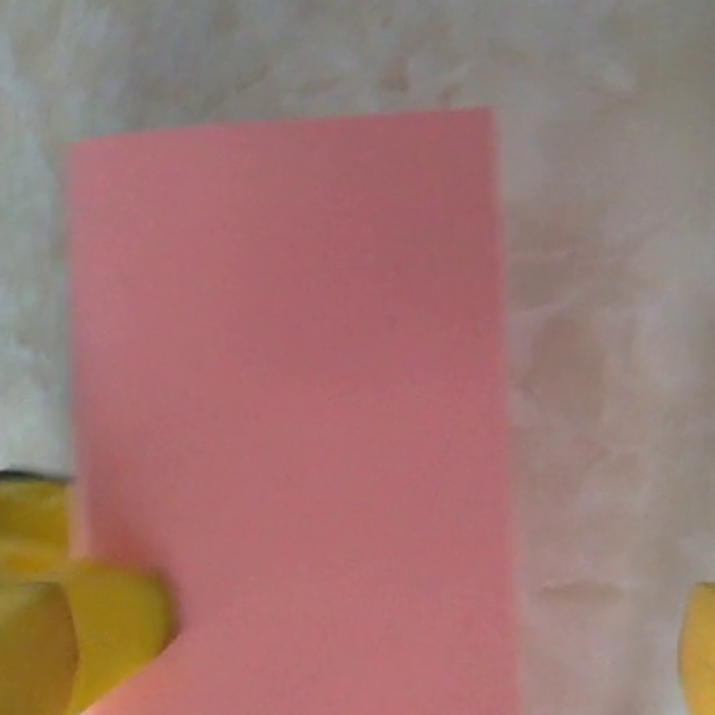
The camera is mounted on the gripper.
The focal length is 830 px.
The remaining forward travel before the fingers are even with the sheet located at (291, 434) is 66 mm.
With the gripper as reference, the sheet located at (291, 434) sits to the left.
